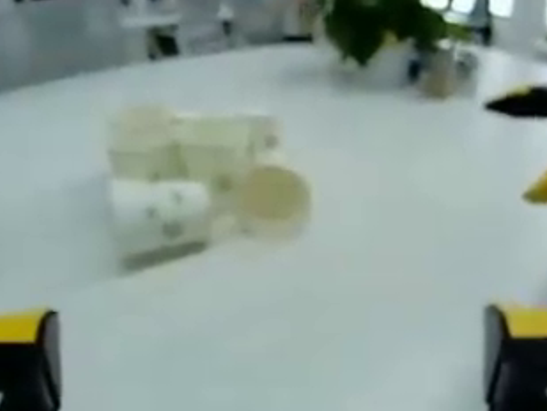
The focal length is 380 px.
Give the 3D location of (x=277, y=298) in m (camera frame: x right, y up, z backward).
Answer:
(0.003, -0.073, -0.290)

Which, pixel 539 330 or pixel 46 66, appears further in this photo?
pixel 46 66

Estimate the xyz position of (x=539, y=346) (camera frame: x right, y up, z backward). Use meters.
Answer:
(0.071, -0.041, -0.079)

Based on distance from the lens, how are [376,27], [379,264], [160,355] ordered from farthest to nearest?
[376,27]
[379,264]
[160,355]

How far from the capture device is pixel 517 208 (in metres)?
0.385

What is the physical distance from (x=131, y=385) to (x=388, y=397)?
0.162 metres

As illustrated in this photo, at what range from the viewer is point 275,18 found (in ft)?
9.232

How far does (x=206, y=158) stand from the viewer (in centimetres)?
34.1

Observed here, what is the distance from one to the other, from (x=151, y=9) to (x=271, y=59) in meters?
4.220

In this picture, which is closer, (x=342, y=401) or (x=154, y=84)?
(x=342, y=401)

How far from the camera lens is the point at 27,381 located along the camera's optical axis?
6.8 centimetres

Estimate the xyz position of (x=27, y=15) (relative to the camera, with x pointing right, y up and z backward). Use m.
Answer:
(-0.744, 0.545, -0.847)

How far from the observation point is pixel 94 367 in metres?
0.222

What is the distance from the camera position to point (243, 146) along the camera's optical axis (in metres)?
0.368

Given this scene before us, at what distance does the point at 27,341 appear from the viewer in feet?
0.269

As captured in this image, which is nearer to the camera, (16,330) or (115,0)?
(16,330)

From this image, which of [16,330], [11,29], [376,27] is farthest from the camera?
[11,29]

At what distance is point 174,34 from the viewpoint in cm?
260.6

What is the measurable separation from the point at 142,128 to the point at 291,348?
25.8cm

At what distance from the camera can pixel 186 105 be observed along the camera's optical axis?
701 millimetres

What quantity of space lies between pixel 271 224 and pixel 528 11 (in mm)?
5737

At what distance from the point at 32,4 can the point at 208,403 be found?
3.841 feet

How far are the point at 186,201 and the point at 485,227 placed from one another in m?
0.304
